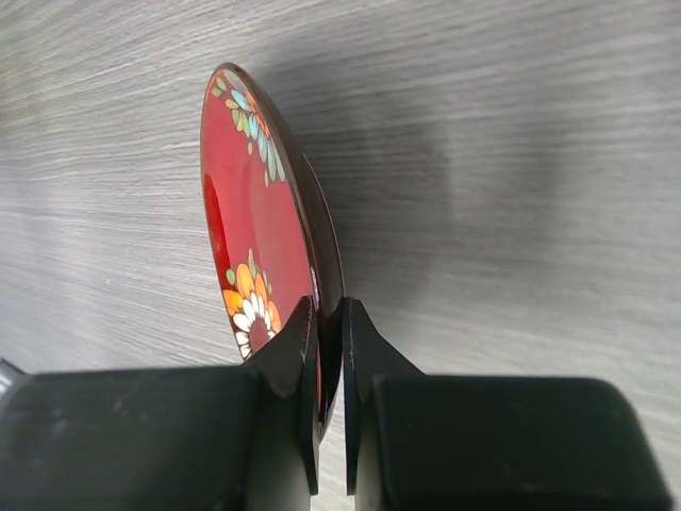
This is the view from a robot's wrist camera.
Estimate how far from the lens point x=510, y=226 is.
Looks like 15.4 centimetres.

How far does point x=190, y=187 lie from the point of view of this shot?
Somewhere near 25.3 centimetres.

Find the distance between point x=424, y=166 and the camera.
Depth: 16.6 centimetres.

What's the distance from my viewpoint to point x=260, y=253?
The camera is 19.6 centimetres from point x=260, y=253.

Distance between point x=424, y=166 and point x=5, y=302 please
About 58.4 centimetres apart.

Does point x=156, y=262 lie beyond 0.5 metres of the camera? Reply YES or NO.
NO

